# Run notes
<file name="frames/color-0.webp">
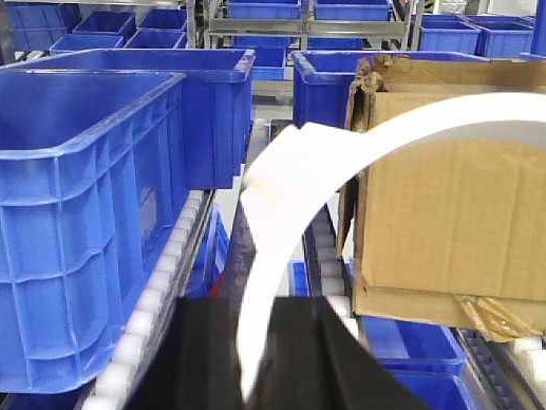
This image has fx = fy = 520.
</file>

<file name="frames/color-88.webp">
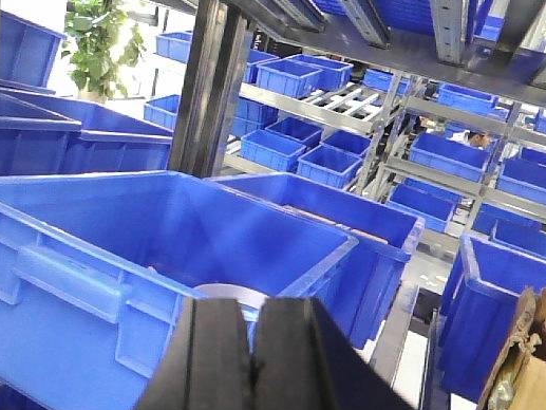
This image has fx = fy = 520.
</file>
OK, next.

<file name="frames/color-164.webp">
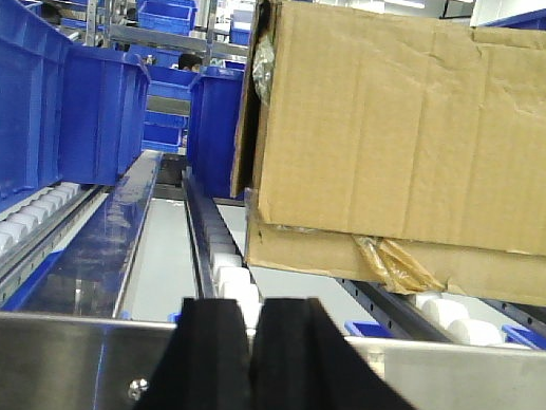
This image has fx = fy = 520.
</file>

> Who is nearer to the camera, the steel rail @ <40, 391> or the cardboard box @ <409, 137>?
The steel rail.
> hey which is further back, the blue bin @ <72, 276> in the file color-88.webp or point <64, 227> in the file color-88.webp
Point <64, 227> in the file color-88.webp.
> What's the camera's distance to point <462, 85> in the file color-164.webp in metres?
About 0.370 m.
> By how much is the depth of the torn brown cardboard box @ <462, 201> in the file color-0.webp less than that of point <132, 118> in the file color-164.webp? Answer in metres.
0.352 m.
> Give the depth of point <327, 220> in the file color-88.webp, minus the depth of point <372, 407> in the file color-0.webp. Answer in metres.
1.108 m.
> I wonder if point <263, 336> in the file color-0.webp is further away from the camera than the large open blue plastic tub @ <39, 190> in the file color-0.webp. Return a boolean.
False
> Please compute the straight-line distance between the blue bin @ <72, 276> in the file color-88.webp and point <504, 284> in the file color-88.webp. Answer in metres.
About 0.951 m.
